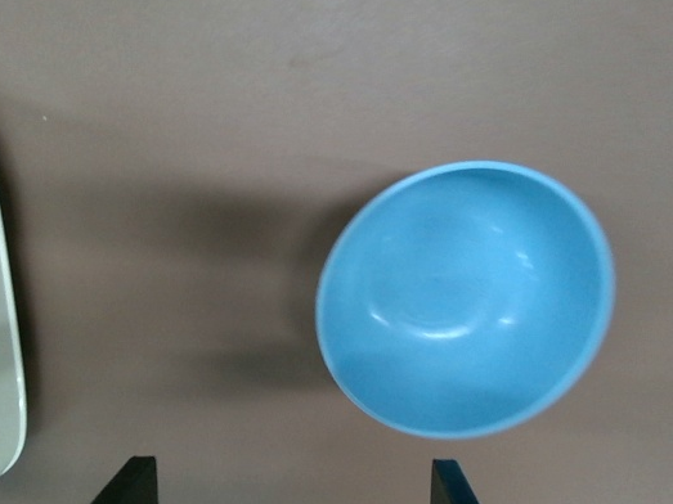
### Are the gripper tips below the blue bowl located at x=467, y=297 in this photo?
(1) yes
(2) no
(1)

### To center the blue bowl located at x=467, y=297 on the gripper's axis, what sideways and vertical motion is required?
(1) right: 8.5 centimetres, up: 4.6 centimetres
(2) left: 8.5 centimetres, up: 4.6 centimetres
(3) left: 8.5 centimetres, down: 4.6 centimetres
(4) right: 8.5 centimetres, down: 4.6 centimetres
(1)

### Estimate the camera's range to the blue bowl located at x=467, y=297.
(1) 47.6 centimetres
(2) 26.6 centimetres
(2)

